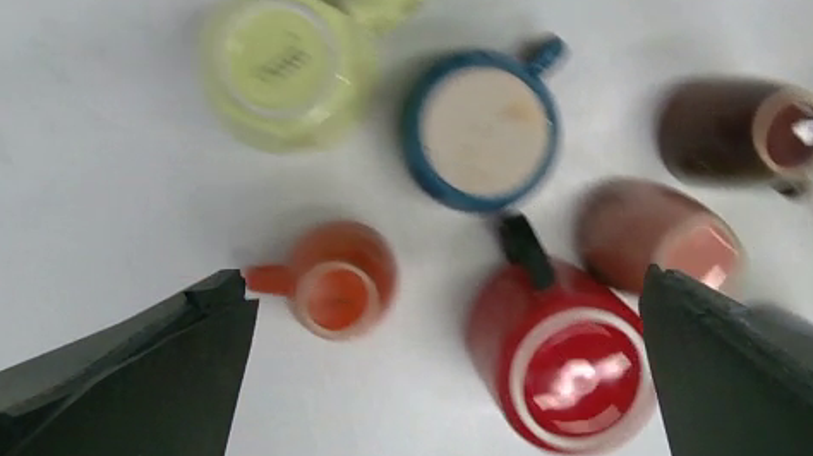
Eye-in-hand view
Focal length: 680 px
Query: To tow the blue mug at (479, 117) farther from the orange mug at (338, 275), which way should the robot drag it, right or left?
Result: right
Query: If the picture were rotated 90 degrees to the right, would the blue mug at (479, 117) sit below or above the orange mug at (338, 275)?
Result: below
